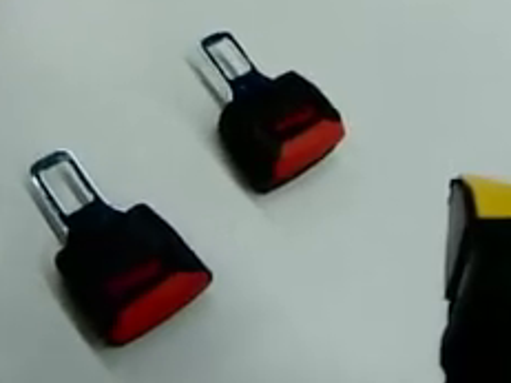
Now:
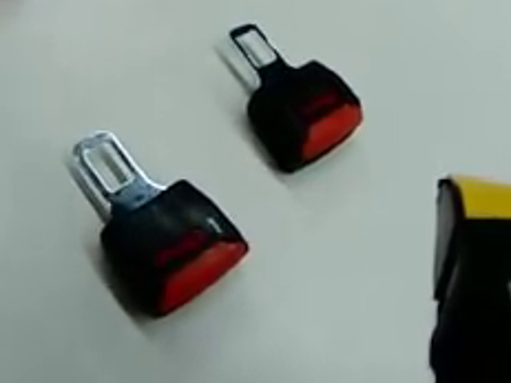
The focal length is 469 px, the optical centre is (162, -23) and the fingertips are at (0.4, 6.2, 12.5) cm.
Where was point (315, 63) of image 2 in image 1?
[292, 73]
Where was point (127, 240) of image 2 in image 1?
[83, 266]
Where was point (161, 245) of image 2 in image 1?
[117, 273]
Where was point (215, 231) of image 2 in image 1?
[175, 259]
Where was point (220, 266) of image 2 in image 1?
[180, 297]
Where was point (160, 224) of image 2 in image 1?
[117, 251]
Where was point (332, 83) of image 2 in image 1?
[310, 96]
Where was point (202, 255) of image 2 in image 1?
[160, 285]
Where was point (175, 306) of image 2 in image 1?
[133, 336]
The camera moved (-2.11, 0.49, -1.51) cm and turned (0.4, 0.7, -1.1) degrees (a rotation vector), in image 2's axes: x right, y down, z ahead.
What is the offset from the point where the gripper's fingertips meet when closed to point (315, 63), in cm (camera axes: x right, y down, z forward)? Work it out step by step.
Match in image 1: (292, 73)
Lens distortion: too large to triangulate
Depth ~ 24.4 cm
Right of the camera ~ 8.4 cm
Down from the camera ~ 4.7 cm
From the fingertips = (right, down, depth) - fingertips = (8.4, 4.7, 24.4) - (0.4, 6.2, 12.5) = (8.0, -1.5, 11.9) cm
Between the fingers? no
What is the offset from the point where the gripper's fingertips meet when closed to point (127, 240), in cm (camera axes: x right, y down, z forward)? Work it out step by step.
Match in image 1: (83, 266)
Lens distortion: too large to triangulate
Depth ~ 16.9 cm
Right of the camera ~ -1.4 cm
Down from the camera ~ 10.7 cm
From the fingertips = (right, down, depth) - fingertips = (-1.4, 10.7, 16.9) - (0.4, 6.2, 12.5) = (-1.8, 4.5, 4.4) cm
Between the fingers? no
